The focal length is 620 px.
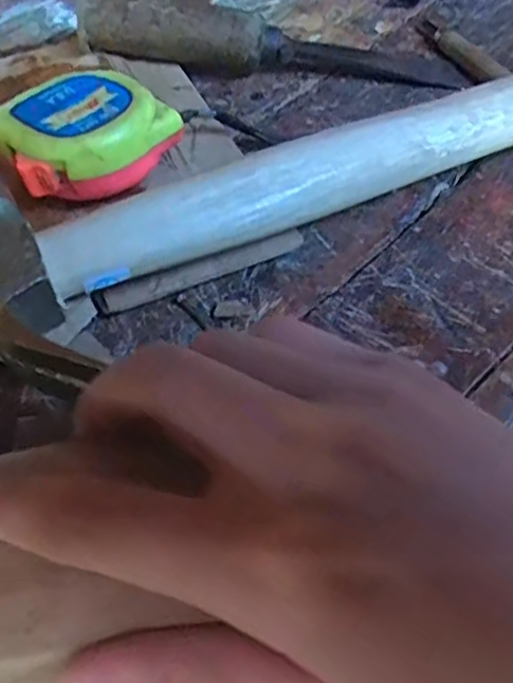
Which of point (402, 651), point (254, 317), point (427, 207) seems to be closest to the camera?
point (402, 651)

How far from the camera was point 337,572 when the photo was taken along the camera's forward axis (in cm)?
11.7

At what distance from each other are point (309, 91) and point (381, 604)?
321 millimetres

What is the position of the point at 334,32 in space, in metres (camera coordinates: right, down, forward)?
(0.052, -0.205, 0.412)

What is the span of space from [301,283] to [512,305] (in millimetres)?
89

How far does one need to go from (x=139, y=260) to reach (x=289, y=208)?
2.47 inches

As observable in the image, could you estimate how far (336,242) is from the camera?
0.286 meters

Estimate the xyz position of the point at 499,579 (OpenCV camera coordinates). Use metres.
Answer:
(0.049, 0.048, 0.125)

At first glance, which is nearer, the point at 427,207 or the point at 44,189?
the point at 44,189

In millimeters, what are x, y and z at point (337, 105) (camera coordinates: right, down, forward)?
(47, -136, 358)

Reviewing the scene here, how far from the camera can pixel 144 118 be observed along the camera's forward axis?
0.887ft

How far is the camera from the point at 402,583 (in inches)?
4.71

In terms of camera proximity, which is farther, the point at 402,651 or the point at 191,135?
the point at 191,135

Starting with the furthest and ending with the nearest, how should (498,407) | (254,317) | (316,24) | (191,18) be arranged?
1. (316,24)
2. (191,18)
3. (254,317)
4. (498,407)

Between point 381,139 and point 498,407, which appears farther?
point 381,139

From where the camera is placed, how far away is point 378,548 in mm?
121

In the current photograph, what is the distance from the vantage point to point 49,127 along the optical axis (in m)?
0.264

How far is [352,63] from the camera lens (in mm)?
369

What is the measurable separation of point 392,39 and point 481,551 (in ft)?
1.193

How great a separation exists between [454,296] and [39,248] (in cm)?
16.7

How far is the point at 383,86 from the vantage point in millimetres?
363

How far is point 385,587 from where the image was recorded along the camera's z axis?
119 mm

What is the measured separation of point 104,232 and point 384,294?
11.9 cm
